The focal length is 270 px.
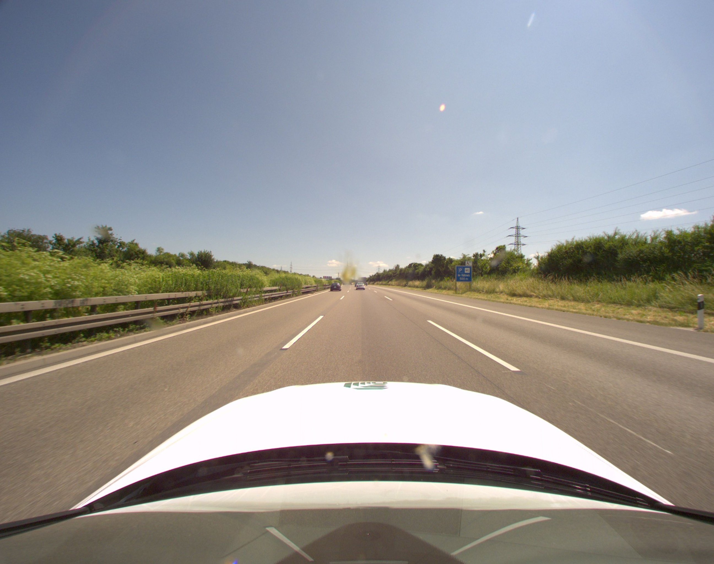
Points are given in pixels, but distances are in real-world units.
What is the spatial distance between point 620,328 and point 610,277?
11425 mm

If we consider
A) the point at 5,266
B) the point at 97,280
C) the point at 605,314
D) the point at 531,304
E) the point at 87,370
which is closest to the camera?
the point at 87,370

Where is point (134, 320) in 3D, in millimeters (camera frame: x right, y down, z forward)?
(-6682, 1179, 7859)

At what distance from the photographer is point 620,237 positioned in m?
17.5

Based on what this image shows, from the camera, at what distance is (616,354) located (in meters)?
5.47

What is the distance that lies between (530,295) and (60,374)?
25.1m

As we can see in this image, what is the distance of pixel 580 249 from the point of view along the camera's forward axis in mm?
20207

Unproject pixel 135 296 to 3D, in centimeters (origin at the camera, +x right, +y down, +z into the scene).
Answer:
(-682, 47, 805)

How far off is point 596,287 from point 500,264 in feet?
46.1

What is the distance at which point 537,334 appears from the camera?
7.52 meters

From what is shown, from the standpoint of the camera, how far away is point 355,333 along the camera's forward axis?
26.6ft

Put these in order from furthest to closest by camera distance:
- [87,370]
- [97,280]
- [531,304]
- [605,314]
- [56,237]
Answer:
[56,237] > [531,304] > [605,314] > [97,280] > [87,370]

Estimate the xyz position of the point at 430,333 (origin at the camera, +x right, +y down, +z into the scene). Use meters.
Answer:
(2.00, 1.55, 7.84)

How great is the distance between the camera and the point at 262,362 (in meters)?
5.18

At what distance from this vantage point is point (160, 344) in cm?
683

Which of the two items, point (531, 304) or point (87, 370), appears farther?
point (531, 304)

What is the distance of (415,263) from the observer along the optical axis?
7545 cm

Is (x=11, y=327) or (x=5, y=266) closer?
(x=11, y=327)

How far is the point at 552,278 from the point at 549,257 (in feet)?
6.82

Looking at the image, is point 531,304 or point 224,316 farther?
point 531,304

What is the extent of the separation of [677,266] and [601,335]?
1217 cm

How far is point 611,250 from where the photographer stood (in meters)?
17.4

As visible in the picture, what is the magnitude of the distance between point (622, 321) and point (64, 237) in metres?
46.5
